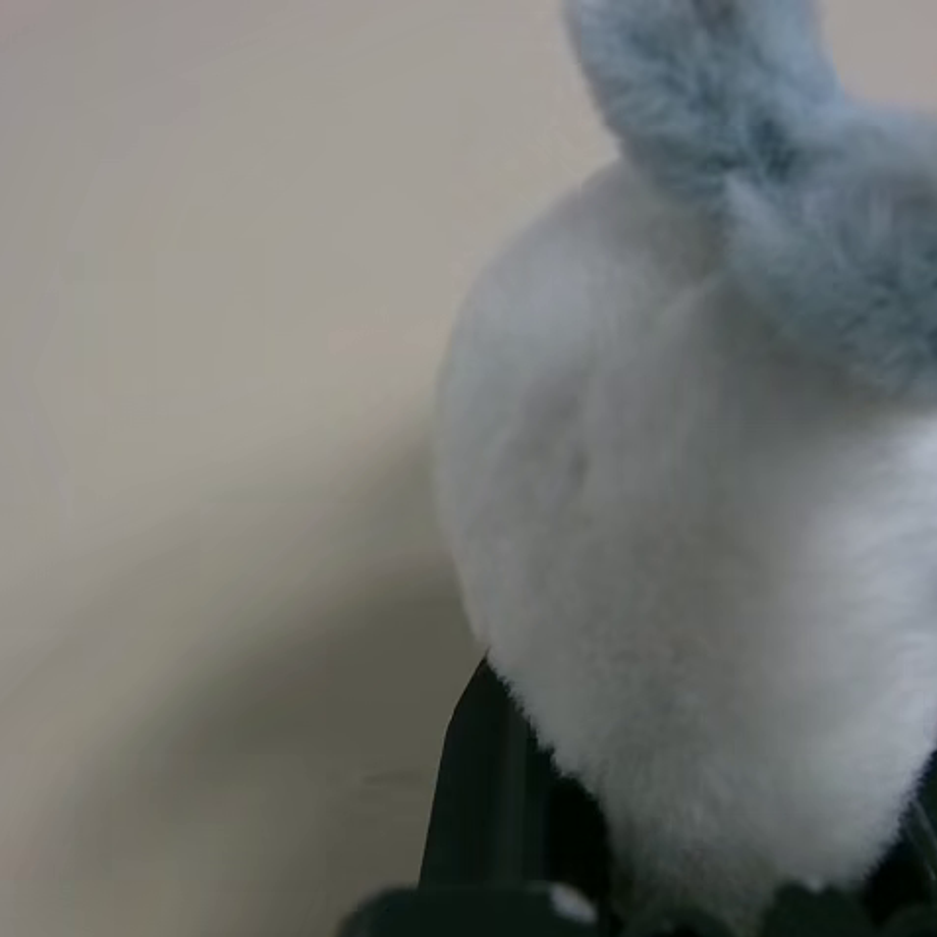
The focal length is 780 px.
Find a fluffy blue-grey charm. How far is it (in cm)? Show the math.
Position in the image: (737, 513)
Edge pixels: (611, 821), (843, 89)
Apparent size = √((843 − 611)² + (821 − 89)²) = 768 px
True size ≈ 5.9 cm
Depth = focal length × true size / apparent size = 780 × 5.9 / 768 = 6.0 cm
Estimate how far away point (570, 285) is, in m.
0.068
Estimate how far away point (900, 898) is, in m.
0.061
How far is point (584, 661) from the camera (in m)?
0.063
